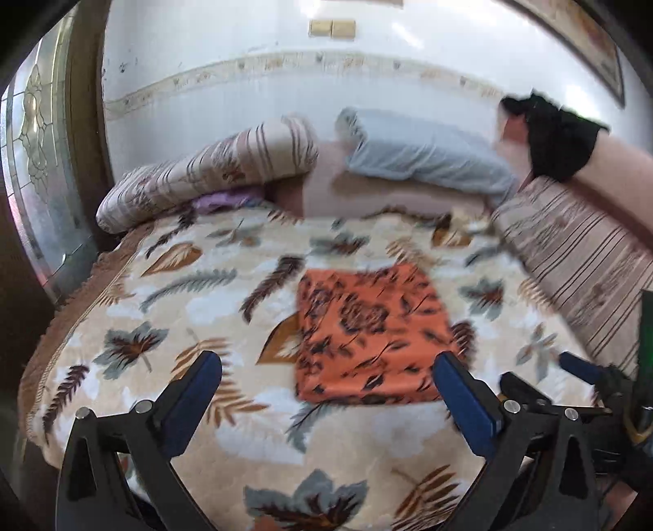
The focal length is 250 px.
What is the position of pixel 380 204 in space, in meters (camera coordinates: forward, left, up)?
(0.713, -0.167, 0.226)

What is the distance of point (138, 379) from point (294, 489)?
0.922 feet

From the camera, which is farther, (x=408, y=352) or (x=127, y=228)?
(x=127, y=228)

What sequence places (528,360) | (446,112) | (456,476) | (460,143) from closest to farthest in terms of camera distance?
(456,476) < (528,360) < (460,143) < (446,112)

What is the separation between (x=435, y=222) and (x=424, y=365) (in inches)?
20.46

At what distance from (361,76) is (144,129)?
966 mm

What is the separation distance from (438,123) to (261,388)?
99.1 cm

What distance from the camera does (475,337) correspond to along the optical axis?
40.4cm

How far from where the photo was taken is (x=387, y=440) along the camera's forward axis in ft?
0.862

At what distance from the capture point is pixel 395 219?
70.8 centimetres

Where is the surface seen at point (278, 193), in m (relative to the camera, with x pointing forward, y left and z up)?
(0.737, 0.143, 0.269)

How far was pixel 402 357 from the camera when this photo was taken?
31.8 cm

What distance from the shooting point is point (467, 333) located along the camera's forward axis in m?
0.413

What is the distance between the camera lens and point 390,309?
381 mm

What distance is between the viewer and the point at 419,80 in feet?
2.262

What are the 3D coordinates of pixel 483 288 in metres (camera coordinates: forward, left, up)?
(0.514, -0.378, -0.019)

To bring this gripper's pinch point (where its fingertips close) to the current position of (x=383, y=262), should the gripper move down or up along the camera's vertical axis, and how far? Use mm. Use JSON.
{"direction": "up", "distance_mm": 76}

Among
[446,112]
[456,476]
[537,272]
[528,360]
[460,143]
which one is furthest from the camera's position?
[446,112]

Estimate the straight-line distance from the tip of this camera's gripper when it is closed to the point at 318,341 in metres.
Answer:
0.211

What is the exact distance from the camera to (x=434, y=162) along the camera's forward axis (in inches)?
23.85

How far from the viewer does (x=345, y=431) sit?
27.3 cm

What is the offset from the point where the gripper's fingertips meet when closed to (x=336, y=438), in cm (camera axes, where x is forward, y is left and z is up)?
(13.4, -1.5, -16.1)

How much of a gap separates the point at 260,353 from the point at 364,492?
248 millimetres

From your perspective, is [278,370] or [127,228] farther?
[127,228]

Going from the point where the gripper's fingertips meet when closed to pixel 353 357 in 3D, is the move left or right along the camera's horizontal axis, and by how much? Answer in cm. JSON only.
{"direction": "right", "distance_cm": 3.8}

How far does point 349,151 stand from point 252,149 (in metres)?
0.324

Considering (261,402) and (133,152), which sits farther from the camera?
(133,152)
